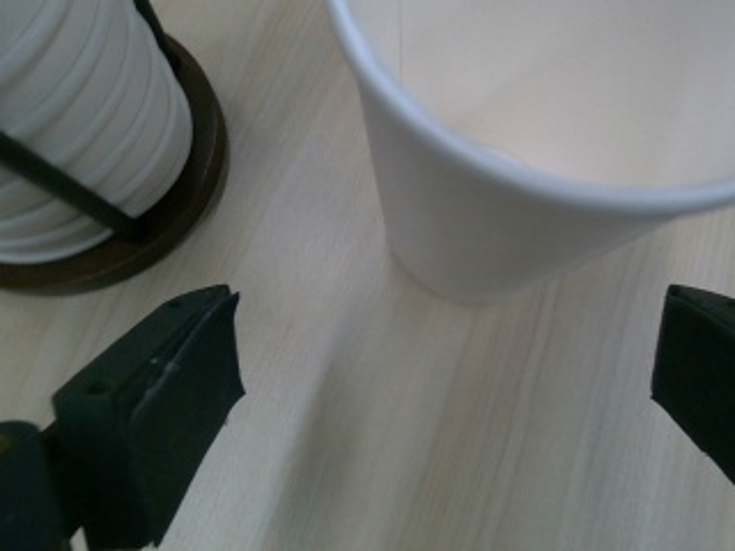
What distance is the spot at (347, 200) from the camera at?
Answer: around 184 millimetres
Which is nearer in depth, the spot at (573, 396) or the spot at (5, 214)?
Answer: the spot at (5, 214)
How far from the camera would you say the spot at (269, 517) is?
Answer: around 154 millimetres
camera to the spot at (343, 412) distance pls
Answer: around 163 millimetres
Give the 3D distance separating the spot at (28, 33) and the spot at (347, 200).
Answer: around 104 millimetres
